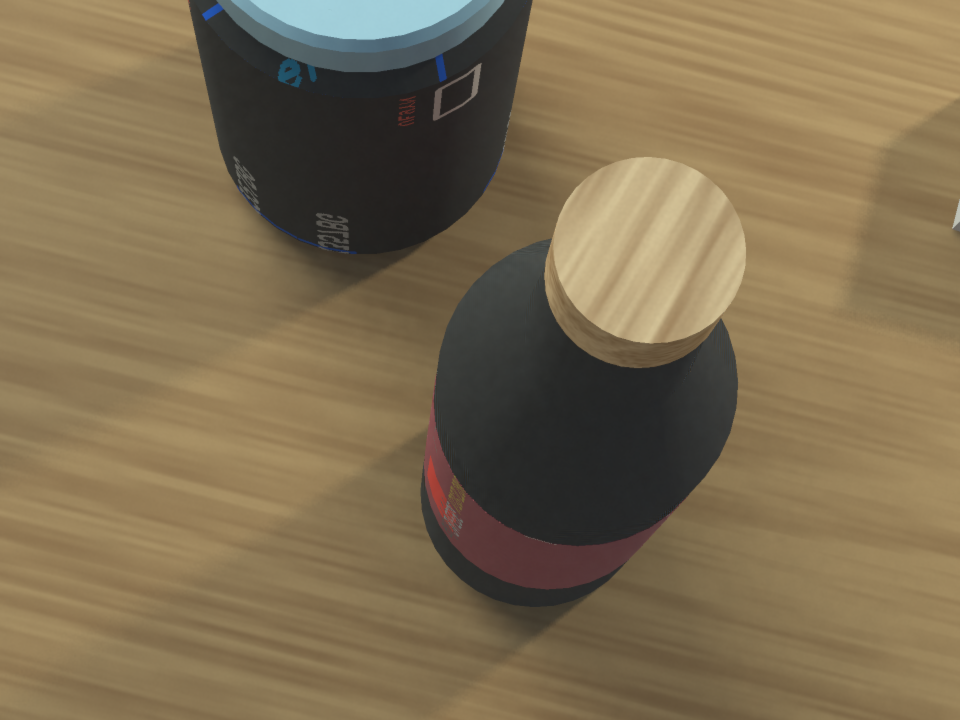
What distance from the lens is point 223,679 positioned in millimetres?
530

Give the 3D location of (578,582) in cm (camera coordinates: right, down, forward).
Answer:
(2.3, 5.3, 49.3)

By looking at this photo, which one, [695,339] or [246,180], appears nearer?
[695,339]

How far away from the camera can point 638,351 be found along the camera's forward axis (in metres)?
0.323

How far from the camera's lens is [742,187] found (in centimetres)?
56.7

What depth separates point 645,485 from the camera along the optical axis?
0.393m

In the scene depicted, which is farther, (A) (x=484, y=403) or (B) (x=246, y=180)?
(B) (x=246, y=180)

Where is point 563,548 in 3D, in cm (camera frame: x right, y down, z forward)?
(1.7, 3.9, 43.1)

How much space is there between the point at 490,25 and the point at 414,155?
50 mm

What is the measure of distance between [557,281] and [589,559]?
0.140 meters

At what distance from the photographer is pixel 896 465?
0.552 meters

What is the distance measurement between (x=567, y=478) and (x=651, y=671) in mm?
161

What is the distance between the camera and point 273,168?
0.500m

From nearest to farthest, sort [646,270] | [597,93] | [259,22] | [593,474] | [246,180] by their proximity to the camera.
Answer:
[646,270], [593,474], [259,22], [246,180], [597,93]

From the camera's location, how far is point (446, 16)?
0.419 meters

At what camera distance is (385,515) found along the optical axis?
1.778 ft

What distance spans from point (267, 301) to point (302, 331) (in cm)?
1.2
